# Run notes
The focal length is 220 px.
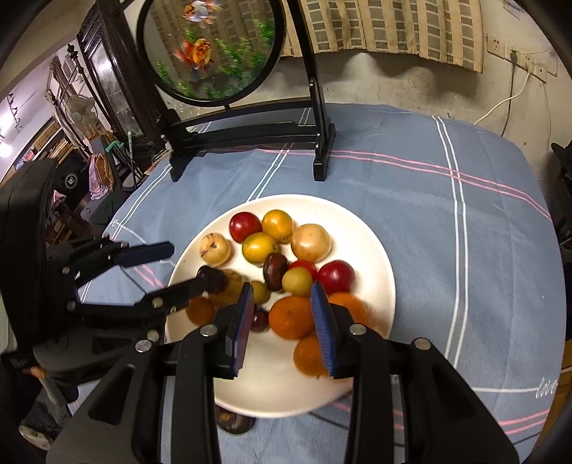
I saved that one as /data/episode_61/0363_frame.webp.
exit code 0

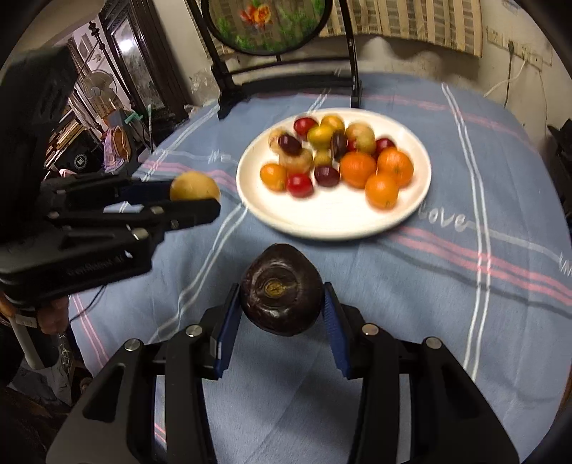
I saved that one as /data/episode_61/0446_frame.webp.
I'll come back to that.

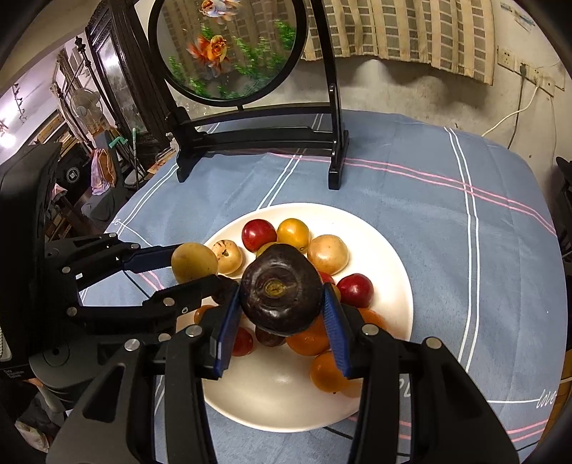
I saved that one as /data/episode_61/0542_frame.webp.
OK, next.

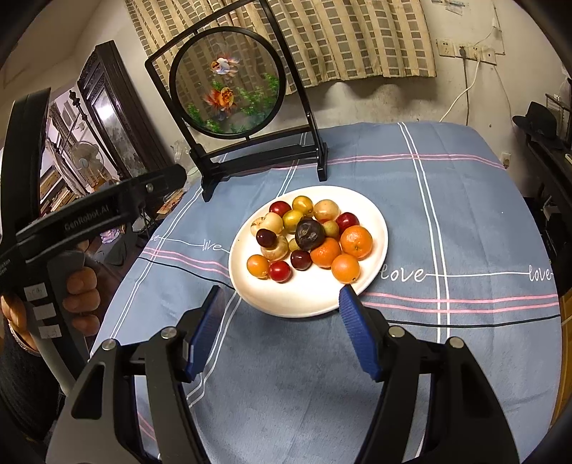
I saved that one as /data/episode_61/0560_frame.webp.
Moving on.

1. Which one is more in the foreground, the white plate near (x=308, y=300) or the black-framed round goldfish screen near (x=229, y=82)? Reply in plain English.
Comparing the white plate near (x=308, y=300) with the black-framed round goldfish screen near (x=229, y=82), the nearer to the camera is the white plate.
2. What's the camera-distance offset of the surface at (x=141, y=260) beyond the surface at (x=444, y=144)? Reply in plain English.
The range offset of the surface at (x=141, y=260) beyond the surface at (x=444, y=144) is 11.7 cm.
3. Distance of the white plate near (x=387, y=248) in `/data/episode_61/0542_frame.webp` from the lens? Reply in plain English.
The white plate near (x=387, y=248) in `/data/episode_61/0542_frame.webp` has a depth from the camera of 21.1 cm.
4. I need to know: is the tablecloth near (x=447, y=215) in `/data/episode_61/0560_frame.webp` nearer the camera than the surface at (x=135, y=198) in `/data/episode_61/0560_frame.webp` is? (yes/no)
no
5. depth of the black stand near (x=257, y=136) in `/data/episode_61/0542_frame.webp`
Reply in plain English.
The camera's distance to the black stand near (x=257, y=136) in `/data/episode_61/0542_frame.webp` comes out to 38.9 cm.
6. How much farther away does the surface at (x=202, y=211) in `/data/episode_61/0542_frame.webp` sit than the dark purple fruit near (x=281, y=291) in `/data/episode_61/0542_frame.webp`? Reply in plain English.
Compared with the dark purple fruit near (x=281, y=291) in `/data/episode_61/0542_frame.webp`, the surface at (x=202, y=211) in `/data/episode_61/0542_frame.webp` is farther from the lens by 25.4 cm.
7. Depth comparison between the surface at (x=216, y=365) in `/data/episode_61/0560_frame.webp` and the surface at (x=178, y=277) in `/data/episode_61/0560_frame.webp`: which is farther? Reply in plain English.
Given the surface at (x=216, y=365) in `/data/episode_61/0560_frame.webp` and the surface at (x=178, y=277) in `/data/episode_61/0560_frame.webp`, the farther one from the lens is the surface at (x=178, y=277) in `/data/episode_61/0560_frame.webp`.
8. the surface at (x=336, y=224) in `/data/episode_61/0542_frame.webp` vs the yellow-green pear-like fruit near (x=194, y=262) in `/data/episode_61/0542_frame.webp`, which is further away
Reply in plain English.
Between the surface at (x=336, y=224) in `/data/episode_61/0542_frame.webp` and the yellow-green pear-like fruit near (x=194, y=262) in `/data/episode_61/0542_frame.webp`, the object deeper in the scene is the surface at (x=336, y=224) in `/data/episode_61/0542_frame.webp`.
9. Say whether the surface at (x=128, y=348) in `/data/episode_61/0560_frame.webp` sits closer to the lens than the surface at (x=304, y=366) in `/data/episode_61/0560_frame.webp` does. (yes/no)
yes
